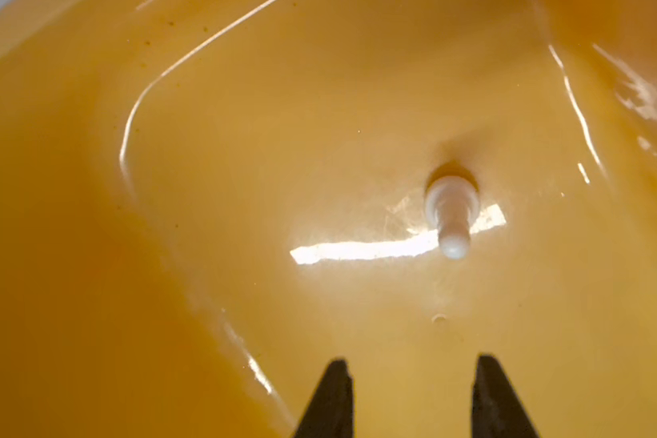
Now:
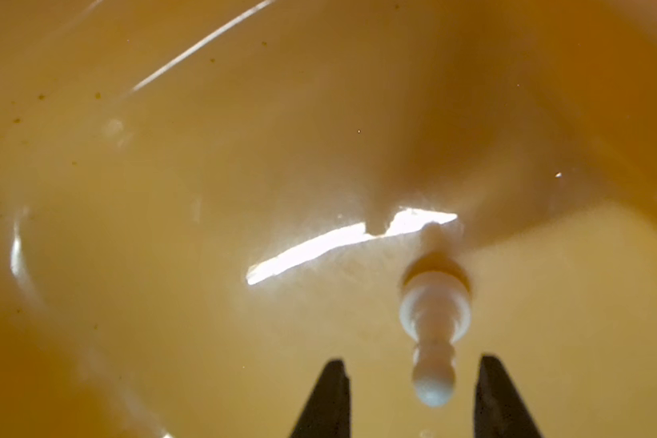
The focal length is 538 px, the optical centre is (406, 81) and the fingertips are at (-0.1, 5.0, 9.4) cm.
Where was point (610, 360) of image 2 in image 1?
[584, 249]
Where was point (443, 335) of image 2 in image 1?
[459, 220]
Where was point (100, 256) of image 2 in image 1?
[188, 164]
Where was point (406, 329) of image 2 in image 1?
[430, 216]
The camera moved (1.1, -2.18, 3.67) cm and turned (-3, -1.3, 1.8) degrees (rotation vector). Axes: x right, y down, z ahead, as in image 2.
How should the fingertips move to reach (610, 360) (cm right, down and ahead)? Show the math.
Match in image 1: (584, 249)
Lens distortion: small
Without the rotation = (584, 249) rotated by (3, 1.3, -1.8) degrees = (600, 214)
Shift in y = 214 - 360 = -146 px
Pixels from centre = 214 - 81 = 133 px
Depth = (focal length · move down - pixels from centre · move ahead) / shift = (538 · (-2.18) - 133 · 3.67) / (-146) = (-1172.84 - 488.11) / (-146) = -1660.95 / (-146) = 11.4 cm
Right of the camera ≈ 4.3 cm
Down from the camera ≈ 5.6 cm
Offset = (right, down, depth) - fingertips = (4.3, 5.6, 11.4) - (-0.1, 5.0, 9.4) = (4.4, 0.6, 2.0) cm
Between the fingers? maybe
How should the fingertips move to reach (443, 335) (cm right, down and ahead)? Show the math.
Match in image 1: (459, 220)
Lens distortion: small
Without the rotation = (459, 220) rotated by (3, 1.3, -1.8) degrees = (475, 189)
Shift in y = 189 - 335 = -146 px
Pixels from centre = 189 - 81 = 108 px
Depth = (focal length · move down - pixels from centre · move ahead) / shift = (538 · (-2.18) - 108 · 3.67) / (-146) = (-1172.84 - 396.36) / (-146) = -1569.2 / (-146) = 10.7 cm
Right of the camera ≈ 0.7 cm
Down from the camera ≈ 4.8 cm
Offset = (right, down, depth) - fingertips = (0.7, 4.8, 10.7) - (-0.1, 5.0, 9.4) = (0.8, -0.2, 1.3) cm
Between the fingers? maybe
